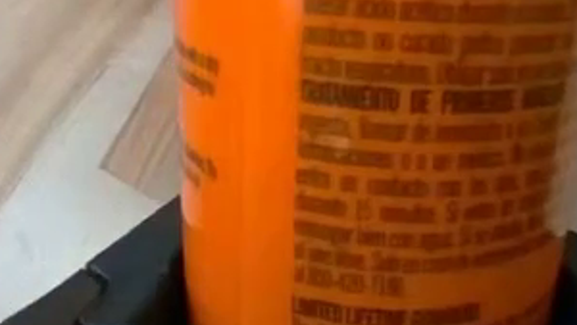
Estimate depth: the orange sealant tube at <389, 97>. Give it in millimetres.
about 56 mm
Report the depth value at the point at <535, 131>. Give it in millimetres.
about 61 mm
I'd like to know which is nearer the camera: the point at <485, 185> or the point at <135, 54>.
the point at <485, 185>
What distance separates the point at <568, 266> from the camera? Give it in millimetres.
about 78 mm
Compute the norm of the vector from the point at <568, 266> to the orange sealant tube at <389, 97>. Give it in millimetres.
about 39 mm
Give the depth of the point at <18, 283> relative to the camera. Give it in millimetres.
about 112 mm
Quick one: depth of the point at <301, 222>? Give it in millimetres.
about 62 mm
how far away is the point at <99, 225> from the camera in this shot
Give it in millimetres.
about 106 mm
